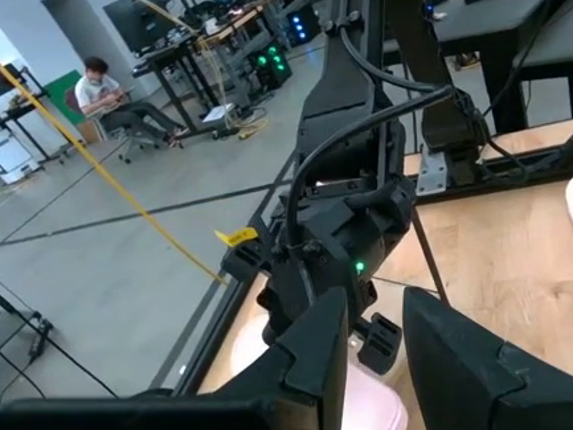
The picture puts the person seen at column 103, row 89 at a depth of 4.61 metres.
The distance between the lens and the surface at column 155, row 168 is 4.70 metres.
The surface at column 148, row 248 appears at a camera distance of 3.17 metres.
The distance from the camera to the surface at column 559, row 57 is 0.79 metres.
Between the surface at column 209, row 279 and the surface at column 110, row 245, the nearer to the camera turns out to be the surface at column 209, row 279.
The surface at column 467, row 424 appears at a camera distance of 0.06 metres.
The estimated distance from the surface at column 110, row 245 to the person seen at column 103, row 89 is 1.95 metres.
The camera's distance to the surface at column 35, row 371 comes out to 2.50 metres.
